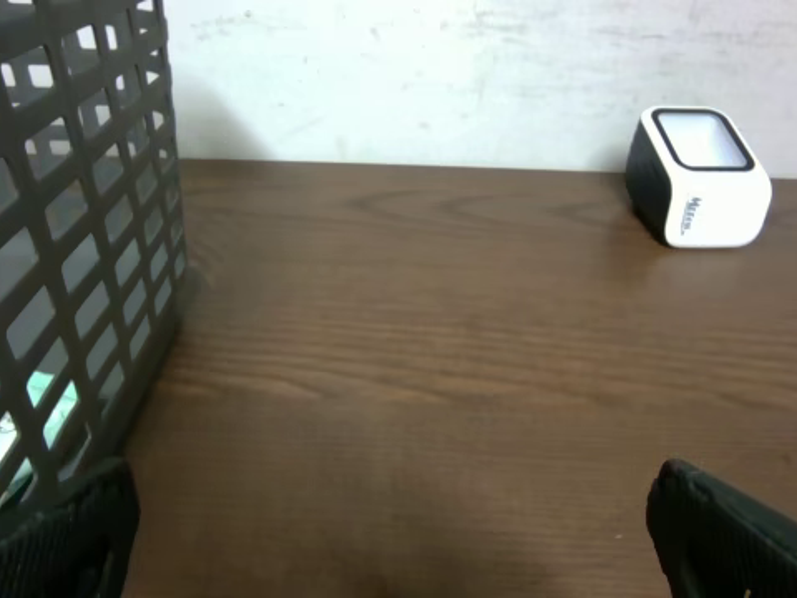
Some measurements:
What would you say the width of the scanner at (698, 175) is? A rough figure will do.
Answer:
roughly 5 in
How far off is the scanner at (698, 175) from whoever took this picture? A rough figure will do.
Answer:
roughly 17 in
